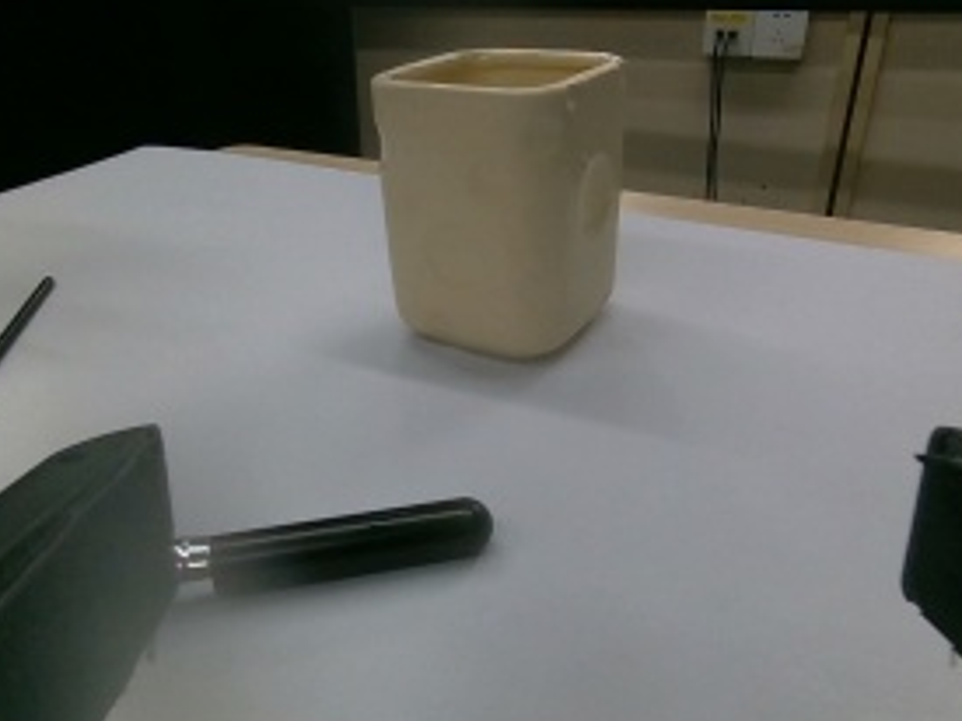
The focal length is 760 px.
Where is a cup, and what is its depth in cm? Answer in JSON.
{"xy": [505, 194], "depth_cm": 27.2}
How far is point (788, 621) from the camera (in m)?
0.196
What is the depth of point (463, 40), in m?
1.574
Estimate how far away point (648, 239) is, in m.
0.423
